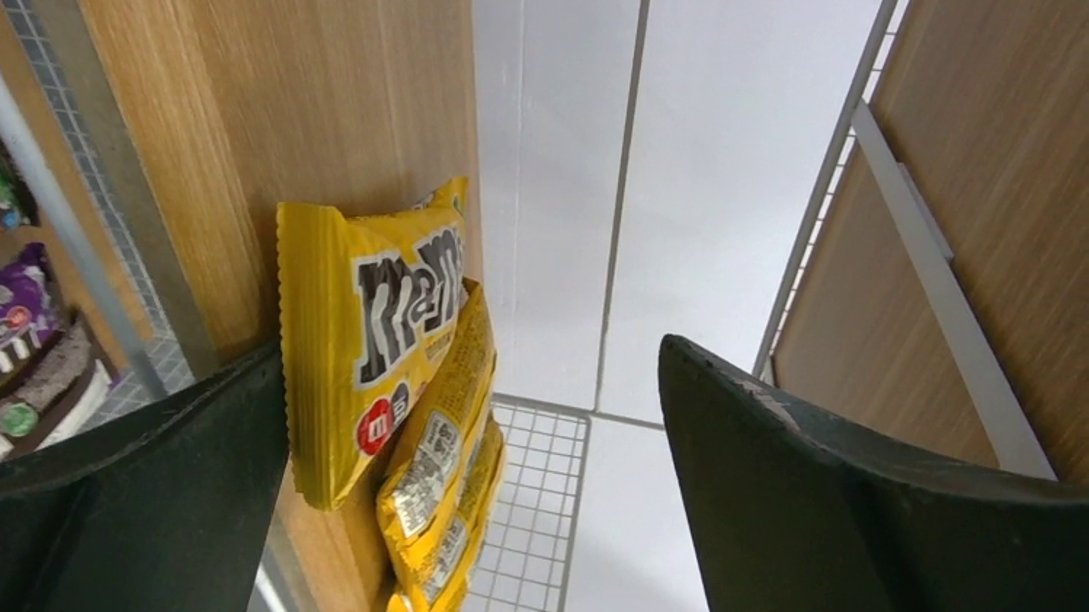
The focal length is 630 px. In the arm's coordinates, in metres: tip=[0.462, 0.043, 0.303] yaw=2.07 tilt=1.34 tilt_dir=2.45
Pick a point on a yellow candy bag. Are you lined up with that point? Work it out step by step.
Yellow candy bag: at (371, 268)
Going straight down, the gripper lands at: (474, 352)
Error right in the image ~ -0.003 m
Error up in the image ~ 0.021 m
Image right, in the arm's axes = (cos(yaw), sin(yaw)) = (cos(2.07), sin(2.07)) = (-0.479, 0.878)
Image up, in the arm's axes = (-sin(yaw), cos(yaw)) = (-0.878, -0.479)
Move = error right * image right + error up * image up = -0.003 * (-0.479, 0.878) + 0.021 * (-0.878, -0.479) = (-0.017, -0.013) m
Target = tip + move = (0.462, 0.043) + (-0.017, -0.013) = (0.445, 0.030) m
Length of the move = sqrt((-0.017)**2 + (-0.013)**2) = 0.021 m
Lined up (within 0.02 m)? 0.021 >= 0.02, so no
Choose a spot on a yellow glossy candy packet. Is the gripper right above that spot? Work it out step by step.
Yellow glossy candy packet: at (444, 588)
Going straight down, the gripper lands at: (474, 352)
Error right in the image ~ 0.035 m (measured parallel to the ground, though from here the point appears left of the landing spot)
Error up in the image ~ -0.151 m
Image right, in the arm's axes = (cos(yaw), sin(yaw)) = (cos(2.07), sin(2.07)) = (-0.479, 0.878)
Image up, in the arm's axes = (-sin(yaw), cos(yaw)) = (-0.878, -0.479)
Move = error right * image right + error up * image up = 0.035 * (-0.479, 0.878) + (-0.151) * (-0.878, -0.479) = (0.116, 0.103) m
Target = tip + move = (0.462, 0.043) + (0.116, 0.103) = (0.578, 0.146) m
Length of the move = sqrt(0.116**2 + 0.103**2) = 0.155 m
Lined up (within 0.02 m)? 0.155 >= 0.02, so no
